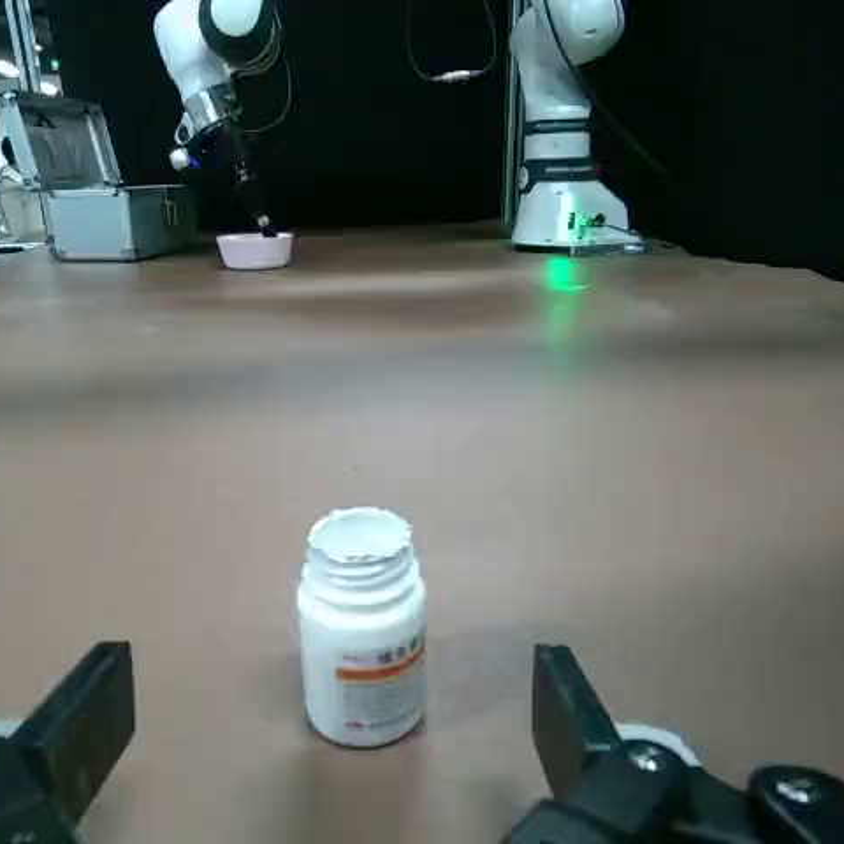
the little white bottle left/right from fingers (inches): right 0.2
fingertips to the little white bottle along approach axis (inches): 0.4
